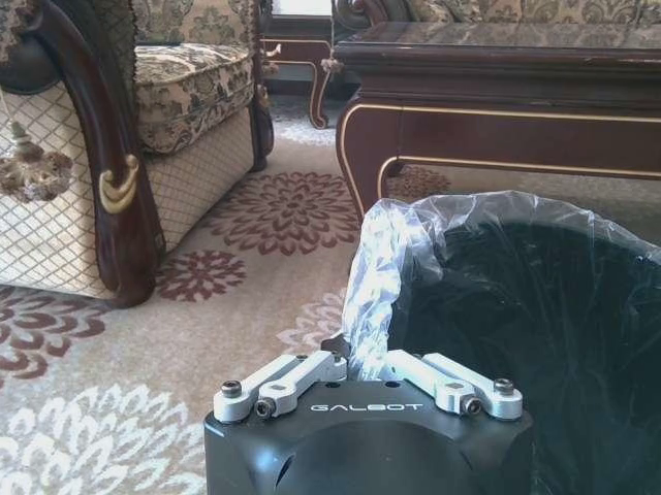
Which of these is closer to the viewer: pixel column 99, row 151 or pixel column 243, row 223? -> pixel column 99, row 151
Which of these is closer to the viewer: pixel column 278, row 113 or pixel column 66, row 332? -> pixel column 66, row 332
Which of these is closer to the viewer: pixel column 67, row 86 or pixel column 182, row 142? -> pixel column 67, row 86
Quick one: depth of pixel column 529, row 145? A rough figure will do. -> approximately 704 millimeters
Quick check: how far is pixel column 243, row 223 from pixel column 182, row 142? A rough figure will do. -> approximately 338 millimeters
